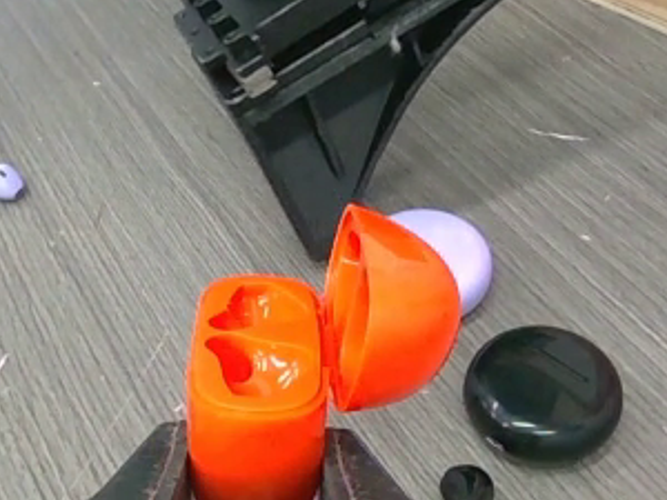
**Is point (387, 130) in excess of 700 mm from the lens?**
no

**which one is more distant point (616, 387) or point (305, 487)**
point (616, 387)

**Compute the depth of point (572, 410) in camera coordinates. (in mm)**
268

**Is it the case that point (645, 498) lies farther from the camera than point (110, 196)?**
no

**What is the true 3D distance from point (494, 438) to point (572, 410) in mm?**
25

